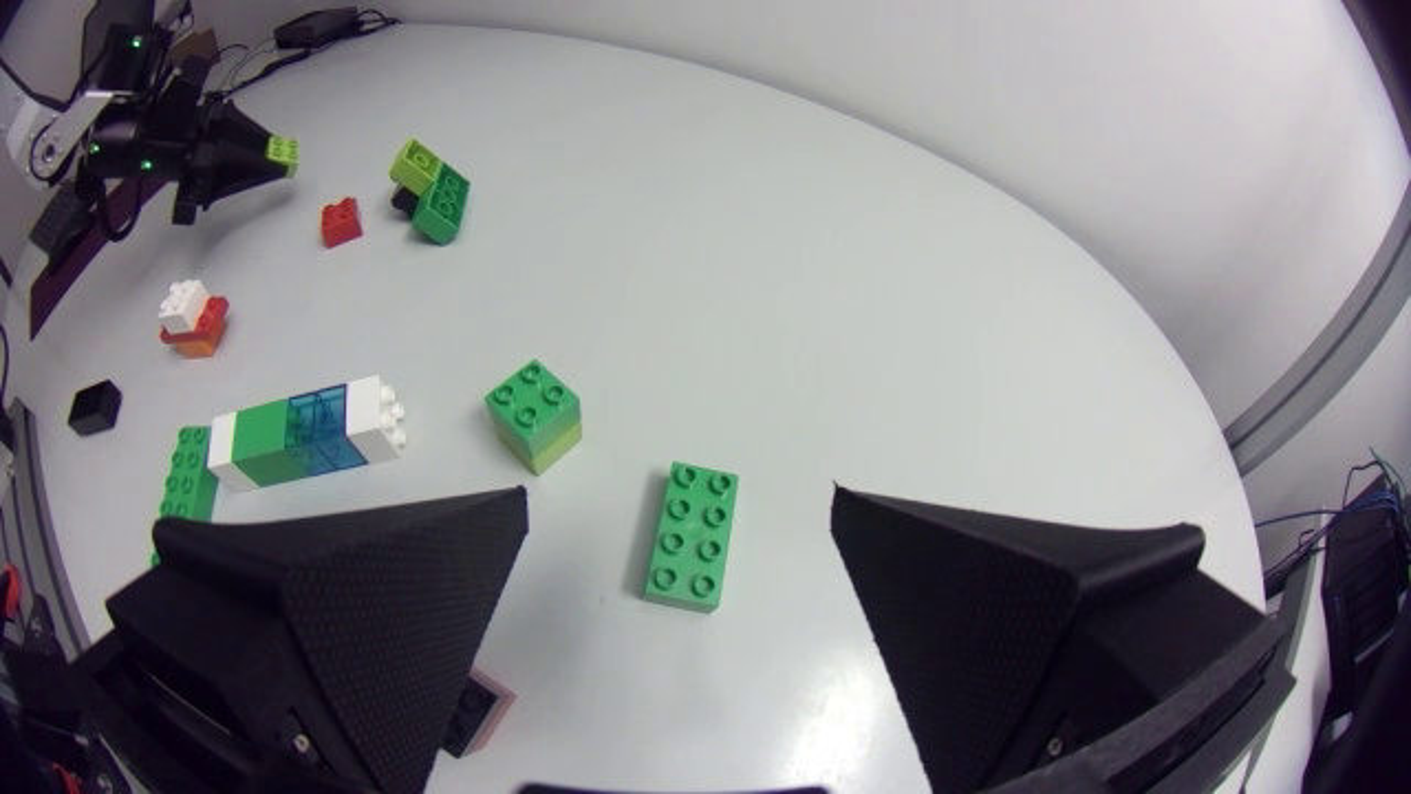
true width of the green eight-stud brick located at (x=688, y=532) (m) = 0.03
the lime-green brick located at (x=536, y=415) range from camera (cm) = 21
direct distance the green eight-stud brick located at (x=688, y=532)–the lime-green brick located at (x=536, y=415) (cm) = 8
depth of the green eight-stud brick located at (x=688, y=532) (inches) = 8
